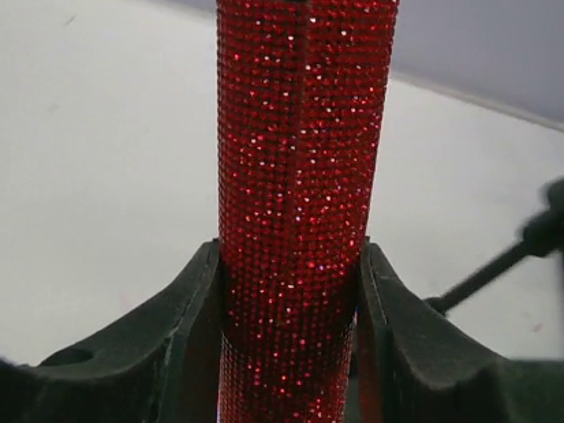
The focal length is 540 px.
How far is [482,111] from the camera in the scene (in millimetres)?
860

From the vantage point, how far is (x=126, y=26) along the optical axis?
61.2cm

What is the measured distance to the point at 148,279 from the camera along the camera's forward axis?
0.45m

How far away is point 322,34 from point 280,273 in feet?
0.17

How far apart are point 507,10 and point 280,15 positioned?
2.553 ft

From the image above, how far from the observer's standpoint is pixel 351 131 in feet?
0.36

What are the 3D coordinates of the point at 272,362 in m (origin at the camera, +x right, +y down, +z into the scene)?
(-0.002, 0.036, 0.132)

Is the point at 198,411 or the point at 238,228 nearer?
the point at 198,411

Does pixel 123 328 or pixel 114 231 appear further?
pixel 114 231

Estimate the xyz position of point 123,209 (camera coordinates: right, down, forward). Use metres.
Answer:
(-0.138, -0.002, 0.480)

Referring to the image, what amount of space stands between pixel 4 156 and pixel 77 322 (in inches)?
6.33

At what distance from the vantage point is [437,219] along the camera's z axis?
65.3 centimetres

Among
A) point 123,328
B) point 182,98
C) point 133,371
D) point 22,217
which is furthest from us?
point 182,98

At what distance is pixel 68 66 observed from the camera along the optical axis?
545 mm

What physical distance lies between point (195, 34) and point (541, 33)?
0.54m

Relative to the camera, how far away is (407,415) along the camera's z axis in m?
0.06

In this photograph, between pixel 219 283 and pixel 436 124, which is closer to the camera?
pixel 219 283

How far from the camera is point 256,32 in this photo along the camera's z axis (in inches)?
4.03

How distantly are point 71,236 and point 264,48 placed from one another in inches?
15.17

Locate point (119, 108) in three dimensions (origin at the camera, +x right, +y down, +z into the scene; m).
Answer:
(-0.162, -0.104, 0.542)

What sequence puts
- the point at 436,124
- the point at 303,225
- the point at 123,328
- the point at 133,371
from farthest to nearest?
1. the point at 436,124
2. the point at 303,225
3. the point at 123,328
4. the point at 133,371

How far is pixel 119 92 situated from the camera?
554 millimetres

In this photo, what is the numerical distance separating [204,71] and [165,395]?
58.3 centimetres
